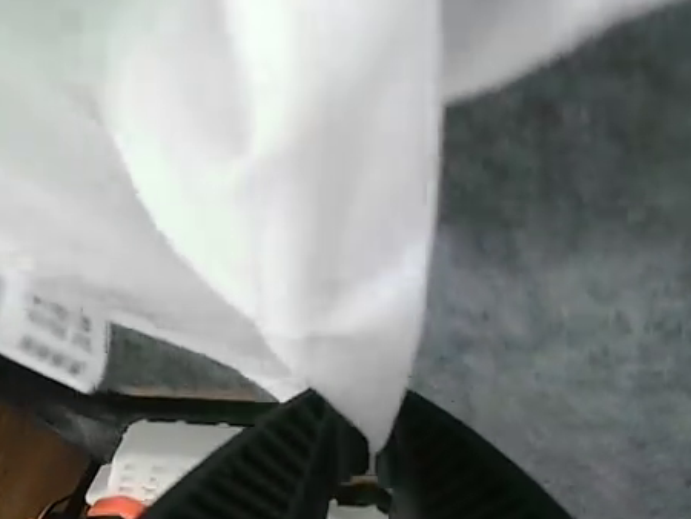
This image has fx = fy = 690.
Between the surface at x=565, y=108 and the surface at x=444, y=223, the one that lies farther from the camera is the surface at x=444, y=223.
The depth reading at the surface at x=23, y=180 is 17.3 cm.
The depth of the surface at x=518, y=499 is 9.4 cm.
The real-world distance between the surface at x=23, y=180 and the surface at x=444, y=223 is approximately 9.9 cm.
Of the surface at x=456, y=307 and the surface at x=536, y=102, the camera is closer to the surface at x=536, y=102.
